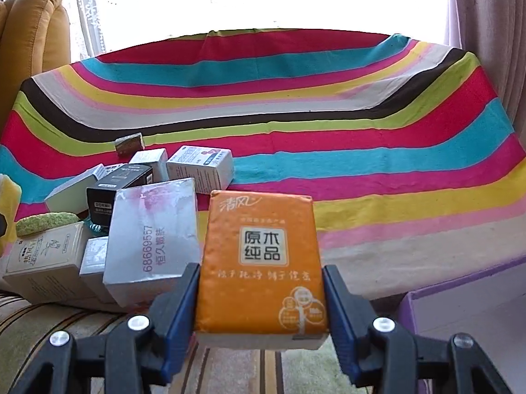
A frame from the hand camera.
- the orange tissue pack grip opening: 4.9 centimeters
- grip width for the white box near (206,164): 5.4 centimeters
- point-to-point distance the striped cloth near (394,131)–the white box near (206,164): 32.5 centimeters
- the white box near (206,164) length: 7.8 centimeters
